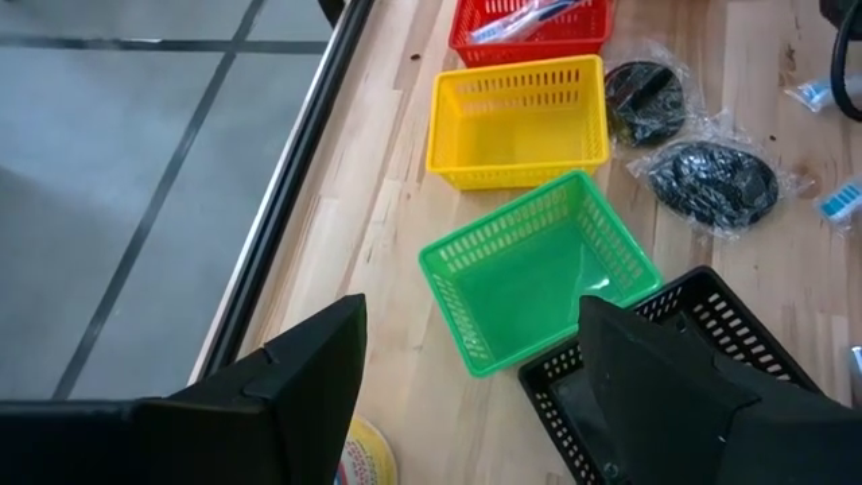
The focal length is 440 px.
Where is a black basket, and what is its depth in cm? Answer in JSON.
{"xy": [695, 298], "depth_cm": 31.9}
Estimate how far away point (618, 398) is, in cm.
8.8
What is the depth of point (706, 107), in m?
0.401
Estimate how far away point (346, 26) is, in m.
0.550
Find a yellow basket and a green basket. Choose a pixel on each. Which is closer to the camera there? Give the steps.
Yellow basket: pixel (519, 119), depth ≈ 44.4 cm
Green basket: pixel (548, 251), depth ≈ 38.7 cm
Comparison: 38.7 < 44.4
Closer: green basket
